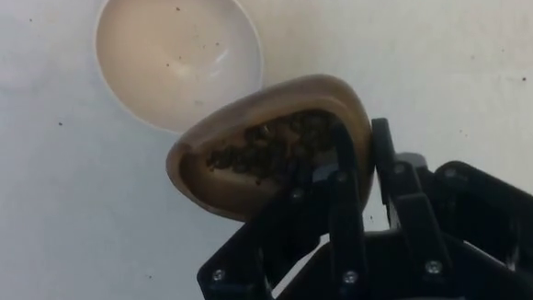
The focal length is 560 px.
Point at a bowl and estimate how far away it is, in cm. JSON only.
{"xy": [180, 56], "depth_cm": 44.6}
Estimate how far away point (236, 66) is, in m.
0.438
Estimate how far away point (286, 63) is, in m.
0.451
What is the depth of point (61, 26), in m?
0.439
